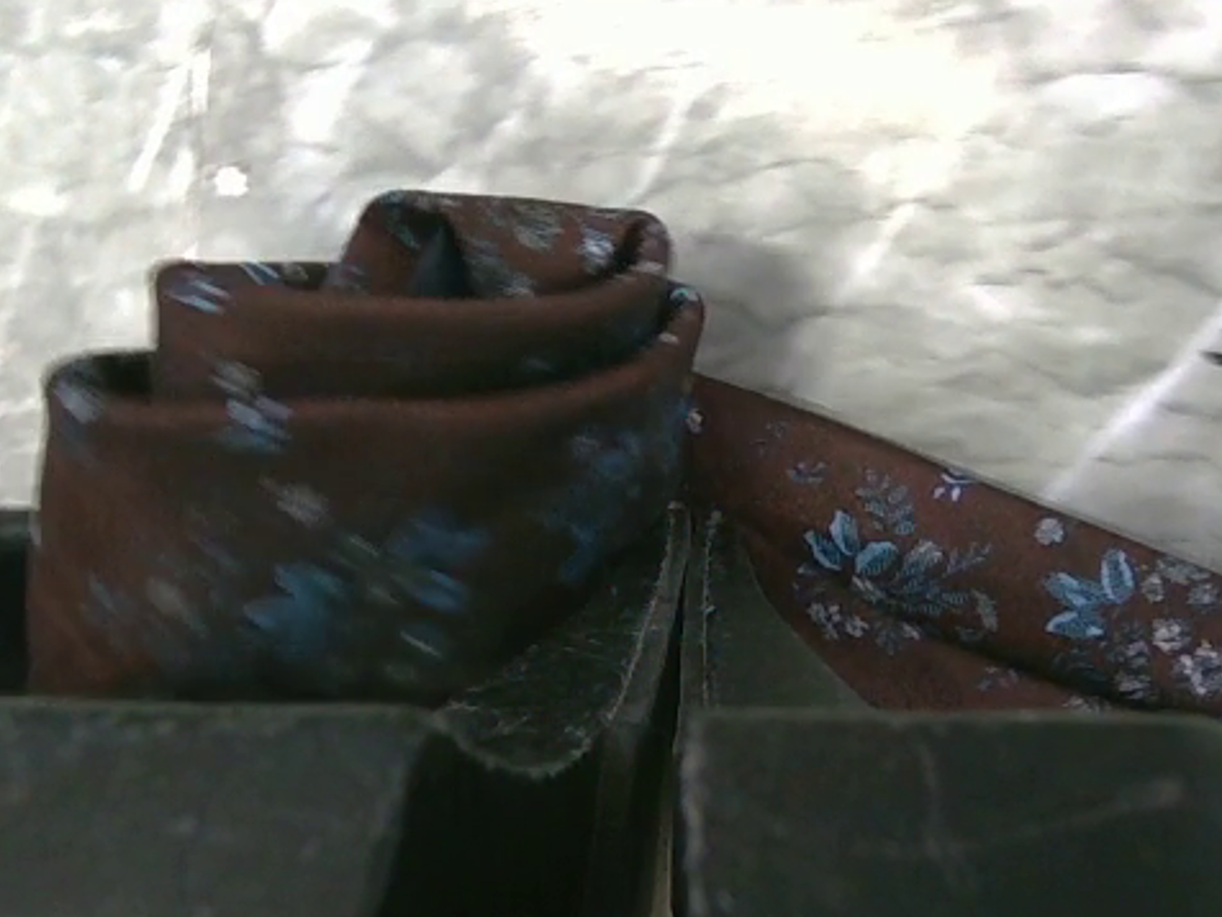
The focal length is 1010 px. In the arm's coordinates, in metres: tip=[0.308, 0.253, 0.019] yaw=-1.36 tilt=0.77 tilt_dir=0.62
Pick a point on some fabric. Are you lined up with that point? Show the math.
Fabric: pixel (381, 458)
Where the gripper would land if it went straight down: (709, 525)
Error right in the image: about -0.008 m
Error up in the image: about 0.023 m
Image right, in the arm's axes = (cos(yaw), sin(yaw)) = (cos(-1.36), sin(-1.36)) = (0.209, -0.978)
Image up, in the arm's axes = (-sin(yaw), cos(yaw)) = (0.978, 0.209)
Move = error right * image right + error up * image up = -0.008 * (0.209, -0.978) + 0.023 * (0.978, 0.209) = (0.021, 0.013) m
Goal = tip + move = (0.308, 0.253) + (0.021, 0.013) = (0.329, 0.266) m
Length of the move = sqrt(0.021^2 + 0.013^2) = 0.025 m
Lined up (within 0.02 m)? 0.025 >= 0.02, so no
